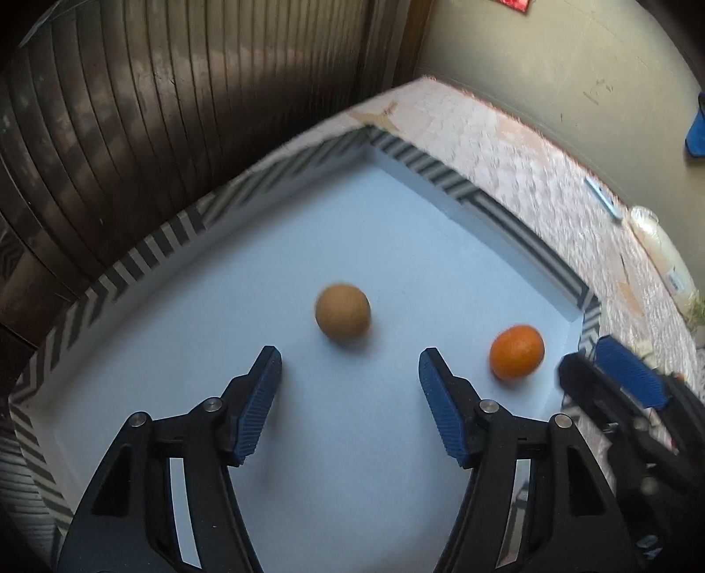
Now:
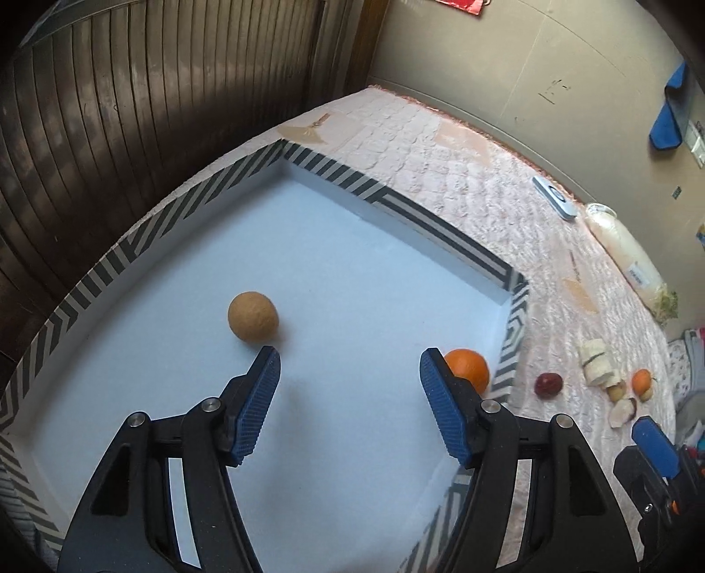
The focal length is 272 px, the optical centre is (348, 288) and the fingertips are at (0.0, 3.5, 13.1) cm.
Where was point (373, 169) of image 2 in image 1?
[454, 163]
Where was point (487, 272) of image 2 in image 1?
[562, 283]
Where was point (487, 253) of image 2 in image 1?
[560, 260]
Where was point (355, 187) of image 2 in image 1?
[444, 183]
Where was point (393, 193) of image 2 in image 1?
[481, 193]
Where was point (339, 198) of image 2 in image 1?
[426, 192]
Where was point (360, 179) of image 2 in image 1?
[450, 175]
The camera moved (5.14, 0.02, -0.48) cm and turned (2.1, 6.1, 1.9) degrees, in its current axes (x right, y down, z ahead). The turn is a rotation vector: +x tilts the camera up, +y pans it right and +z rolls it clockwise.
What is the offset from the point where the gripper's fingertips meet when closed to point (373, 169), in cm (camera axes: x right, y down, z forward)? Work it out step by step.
In image 1: (454, 163)
Lens distortion: too large to triangulate
Depth by eye ~ 26.1 cm
Right of the camera ~ 2.5 cm
Down from the camera ~ -12.2 cm
From the fingertips = (right, down, depth) - fingertips = (2.5, -12.2, 26.1) - (0.0, 3.5, 13.1) = (2.5, -15.7, 13.0) cm
Is that point where the fingertips would close? no
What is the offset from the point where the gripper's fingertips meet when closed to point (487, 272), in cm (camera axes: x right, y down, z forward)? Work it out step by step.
In image 1: (562, 283)
Lens distortion: too large to triangulate
Depth by eye ~ 18.1 cm
Right of the camera ~ 10.2 cm
Down from the camera ~ -1.2 cm
From the fingertips = (right, down, depth) - fingertips = (10.2, -1.2, 18.1) - (0.0, 3.5, 13.1) = (10.2, -4.7, 5.0) cm
Is that point where the fingertips would close? no
